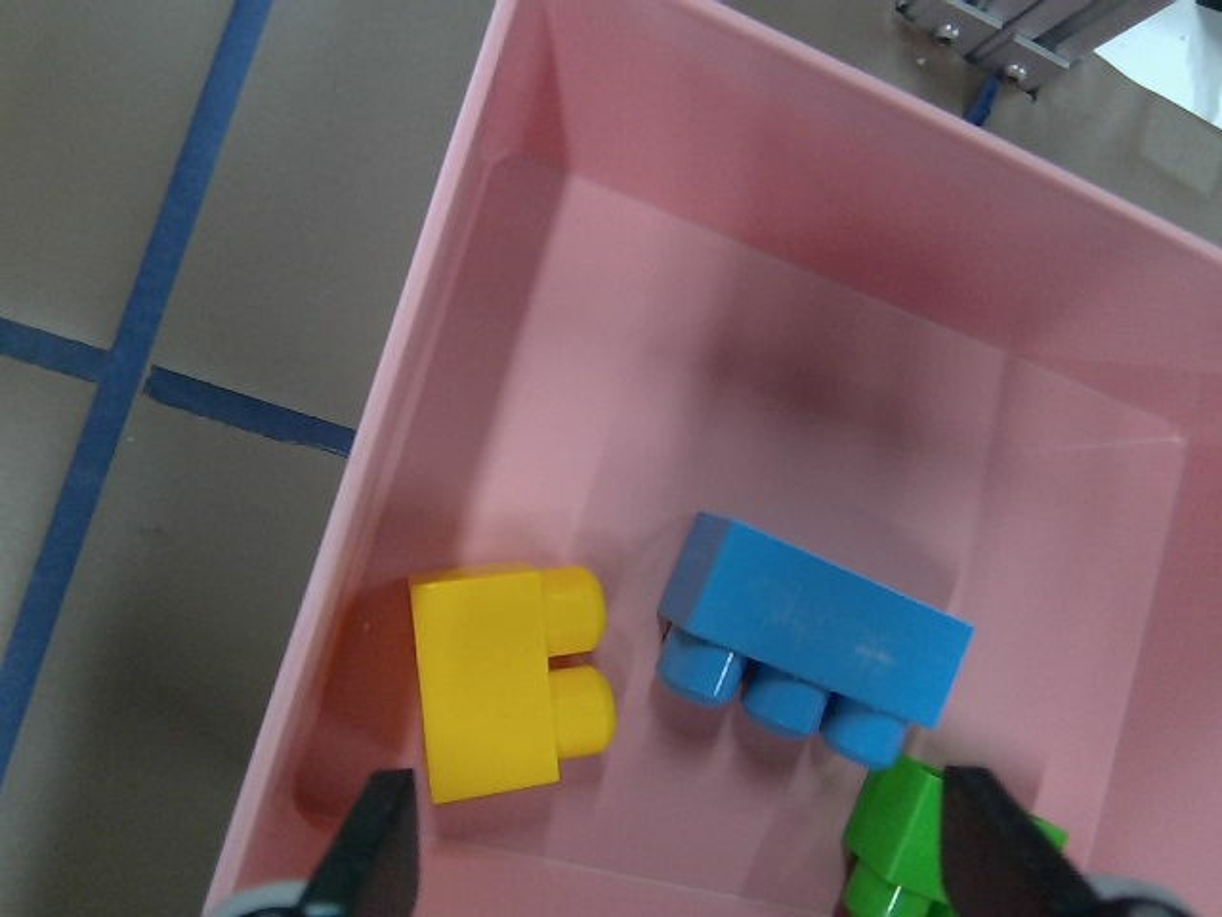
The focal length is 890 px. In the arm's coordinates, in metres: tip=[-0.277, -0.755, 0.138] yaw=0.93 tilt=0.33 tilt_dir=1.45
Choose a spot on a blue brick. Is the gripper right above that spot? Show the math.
Blue brick: at (821, 640)
Where the gripper would land: (555, 670)
Gap right in the image ≈ 0.084 m
Gap up in the image ≈ 0.006 m
Image right, in the arm's axes = (cos(yaw), sin(yaw)) = (cos(0.93), sin(0.93)) = (0.598, 0.802)
Image up, in the arm's axes = (-sin(yaw), cos(yaw)) = (-0.802, 0.598)
Move = gap right * image right + gap up * image up = 0.084 * (0.598, 0.802) + 0.006 * (-0.802, 0.598) = (0.045, 0.071) m
Target = tip + move = (-0.277, -0.755) + (0.045, 0.071) = (-0.232, -0.684) m
Distance to move = sqrt(0.045^2 + 0.071^2) = 0.084 m
Lined up (within 0.02 m)? 0.084 >= 0.02, so no
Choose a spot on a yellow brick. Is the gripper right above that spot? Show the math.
Yellow brick: at (493, 690)
Where the gripper would land: (555, 670)
Gap right in the image ≈ -0.020 m
Gap up in the image ≈ -0.003 m
Image right, in the arm's axes = (cos(yaw), sin(yaw)) = (cos(0.93), sin(0.93)) = (0.598, 0.802)
Image up, in the arm's axes = (-sin(yaw), cos(yaw)) = (-0.802, 0.598)
Move = gap right * image right + gap up * image up = -0.020 * (0.598, 0.802) + (-0.003) * (-0.802, 0.598) = (-0.010, -0.018) m
Target = tip + move = (-0.277, -0.755) + (-0.010, -0.018) = (-0.287, -0.773) m
Distance to move = sqrt((-0.010)^2 + (-0.018)^2) = 0.021 m
Lined up (within 0.02 m)? 0.021 >= 0.02, so no
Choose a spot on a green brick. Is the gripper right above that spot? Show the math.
Green brick: at (917, 831)
Where the gripper would land: (555, 670)
Gap right in the image ≈ 0.119 m
Gap up in the image ≈ -0.060 m
Image right, in the arm's axes = (cos(yaw), sin(yaw)) = (cos(0.93), sin(0.93)) = (0.598, 0.802)
Image up, in the arm's axes = (-sin(yaw), cos(yaw)) = (-0.802, 0.598)
Move = gap right * image right + gap up * image up = 0.119 * (0.598, 0.802) + (-0.060) * (-0.802, 0.598) = (0.119, 0.060) m
Target = tip + move = (-0.277, -0.755) + (0.119, 0.060) = (-0.158, -0.695) m
Distance to move = sqrt(0.119^2 + 0.060^2) = 0.133 m
Lined up (within 0.02 m)? 0.133 >= 0.02, so no
